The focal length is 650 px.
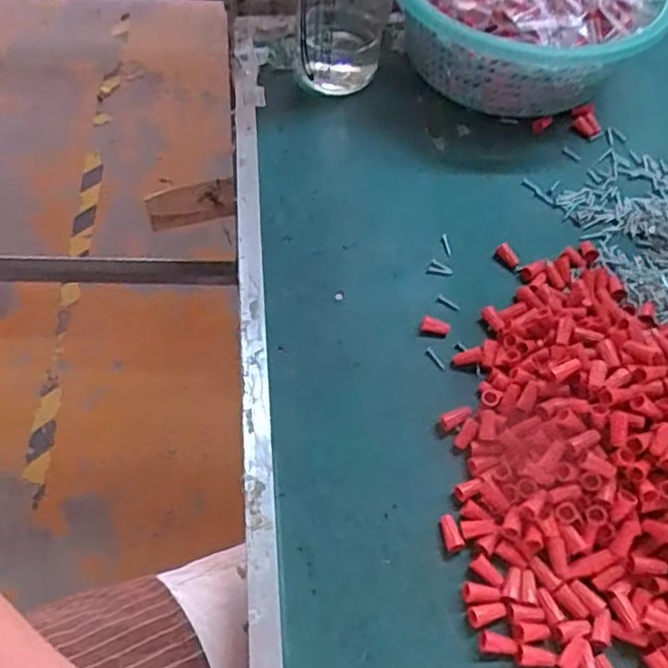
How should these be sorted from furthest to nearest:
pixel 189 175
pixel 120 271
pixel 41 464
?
pixel 189 175, pixel 120 271, pixel 41 464

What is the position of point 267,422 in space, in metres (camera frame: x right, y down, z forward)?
(-0.051, 0.067, 0.492)

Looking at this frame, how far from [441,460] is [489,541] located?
0.215 feet

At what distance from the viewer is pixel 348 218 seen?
60.1cm

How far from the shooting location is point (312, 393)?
1.643 ft

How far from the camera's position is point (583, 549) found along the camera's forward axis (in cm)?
43.7

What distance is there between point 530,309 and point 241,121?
0.35 meters

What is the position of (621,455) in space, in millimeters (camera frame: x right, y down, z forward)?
(192, 82, 450)

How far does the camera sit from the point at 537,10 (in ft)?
2.02

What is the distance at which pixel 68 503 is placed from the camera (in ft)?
3.84

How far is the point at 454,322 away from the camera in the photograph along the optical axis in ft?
1.79

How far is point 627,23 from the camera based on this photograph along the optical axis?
0.64 metres

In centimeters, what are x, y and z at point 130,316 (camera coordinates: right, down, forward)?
(-42.5, -3.7, 133.9)

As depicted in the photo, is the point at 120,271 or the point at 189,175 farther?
the point at 189,175

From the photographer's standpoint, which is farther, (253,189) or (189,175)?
(189,175)

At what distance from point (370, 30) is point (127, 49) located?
154.1 cm

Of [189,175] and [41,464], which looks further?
[189,175]

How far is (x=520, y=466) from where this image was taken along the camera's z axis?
0.45 metres

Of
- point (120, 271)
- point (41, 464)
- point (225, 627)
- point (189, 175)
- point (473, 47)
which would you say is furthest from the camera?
point (189, 175)

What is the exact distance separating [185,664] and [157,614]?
0.04 meters

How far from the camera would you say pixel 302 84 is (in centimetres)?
68.5

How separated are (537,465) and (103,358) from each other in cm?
107.5

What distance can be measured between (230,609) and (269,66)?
0.55 m
